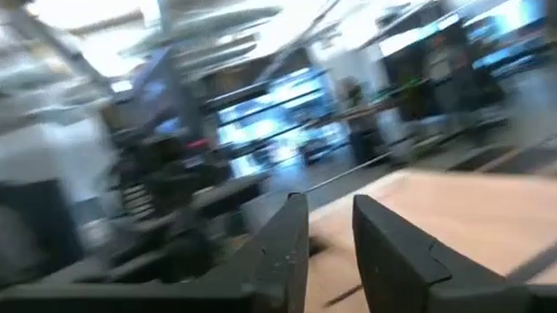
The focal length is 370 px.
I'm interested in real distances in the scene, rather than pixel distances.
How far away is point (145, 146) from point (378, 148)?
14.601 feet

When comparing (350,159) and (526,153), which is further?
(350,159)

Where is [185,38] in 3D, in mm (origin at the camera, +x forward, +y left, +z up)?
(3678, 929, 1179)

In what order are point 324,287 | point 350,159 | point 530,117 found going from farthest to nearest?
point 350,159 > point 530,117 > point 324,287

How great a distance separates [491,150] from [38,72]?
14.340 ft

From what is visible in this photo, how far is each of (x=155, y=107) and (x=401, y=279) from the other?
1169mm

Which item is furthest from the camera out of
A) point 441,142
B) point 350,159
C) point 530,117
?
point 350,159

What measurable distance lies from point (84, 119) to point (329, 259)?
3.59m

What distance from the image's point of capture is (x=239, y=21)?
3.80m

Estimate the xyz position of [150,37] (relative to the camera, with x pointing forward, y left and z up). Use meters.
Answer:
(3.506, 1.214, 1.130)

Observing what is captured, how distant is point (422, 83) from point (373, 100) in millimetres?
645

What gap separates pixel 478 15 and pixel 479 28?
0.15 meters

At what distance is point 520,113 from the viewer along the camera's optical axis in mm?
3952

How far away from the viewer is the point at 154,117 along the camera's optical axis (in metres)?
1.18

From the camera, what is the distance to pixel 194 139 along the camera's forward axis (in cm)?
106.3

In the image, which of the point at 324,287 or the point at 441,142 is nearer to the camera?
the point at 324,287

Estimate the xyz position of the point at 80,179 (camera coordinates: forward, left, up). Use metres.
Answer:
(3.670, 1.920, -0.222)

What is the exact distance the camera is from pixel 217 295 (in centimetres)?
3.5

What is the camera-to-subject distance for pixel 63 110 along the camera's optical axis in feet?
11.80

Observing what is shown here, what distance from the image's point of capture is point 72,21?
9.985ft

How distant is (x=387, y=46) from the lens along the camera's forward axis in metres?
4.48

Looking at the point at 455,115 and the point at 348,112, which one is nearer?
the point at 455,115

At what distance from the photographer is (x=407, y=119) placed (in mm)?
4601
